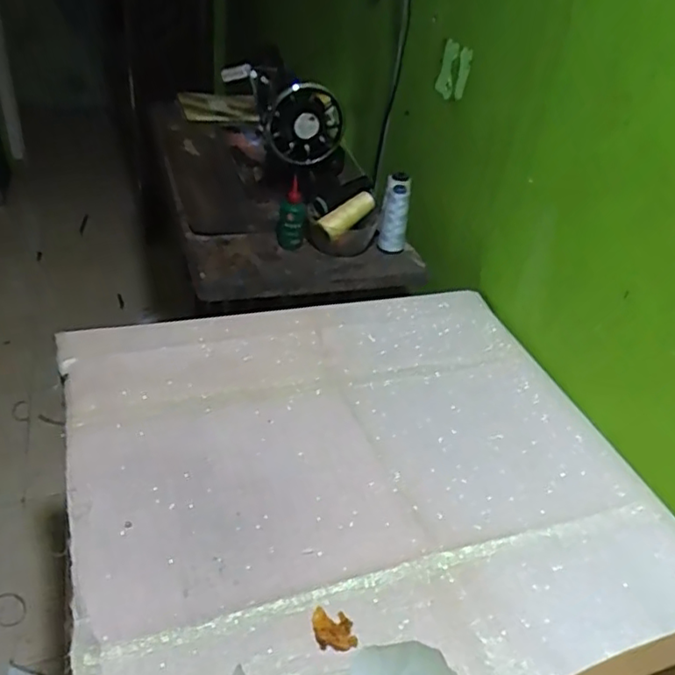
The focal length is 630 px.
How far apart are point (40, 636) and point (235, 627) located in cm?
87.9

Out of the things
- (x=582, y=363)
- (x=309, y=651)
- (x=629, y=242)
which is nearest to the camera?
(x=309, y=651)

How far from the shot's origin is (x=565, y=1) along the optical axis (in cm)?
71.9

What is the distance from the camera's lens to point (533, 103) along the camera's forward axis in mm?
799

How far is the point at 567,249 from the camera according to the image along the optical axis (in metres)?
0.80

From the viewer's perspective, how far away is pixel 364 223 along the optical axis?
102.4cm

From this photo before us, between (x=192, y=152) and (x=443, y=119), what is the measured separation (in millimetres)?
532

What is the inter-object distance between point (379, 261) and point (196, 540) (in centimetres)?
57.4

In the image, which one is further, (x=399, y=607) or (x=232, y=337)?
(x=232, y=337)

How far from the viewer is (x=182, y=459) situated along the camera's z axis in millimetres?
679

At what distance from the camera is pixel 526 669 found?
524 millimetres

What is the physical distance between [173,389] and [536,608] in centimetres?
45.4

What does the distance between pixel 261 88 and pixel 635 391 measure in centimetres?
83.3

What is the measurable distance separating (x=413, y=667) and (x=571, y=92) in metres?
0.65

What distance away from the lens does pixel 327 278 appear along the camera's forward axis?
98.7 cm

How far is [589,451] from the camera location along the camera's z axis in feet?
2.39

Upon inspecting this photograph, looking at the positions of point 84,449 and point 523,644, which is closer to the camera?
point 523,644

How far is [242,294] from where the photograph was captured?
96.8cm

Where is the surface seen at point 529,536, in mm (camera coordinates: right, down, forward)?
(193, 200, 640)

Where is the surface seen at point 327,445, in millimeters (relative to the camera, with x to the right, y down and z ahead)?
(-11, 122, 716)

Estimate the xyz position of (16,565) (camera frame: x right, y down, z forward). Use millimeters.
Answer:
(-658, 468, 1300)

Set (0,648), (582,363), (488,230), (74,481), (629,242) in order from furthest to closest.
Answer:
(0,648) → (488,230) → (582,363) → (629,242) → (74,481)

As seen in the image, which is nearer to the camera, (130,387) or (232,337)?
(130,387)
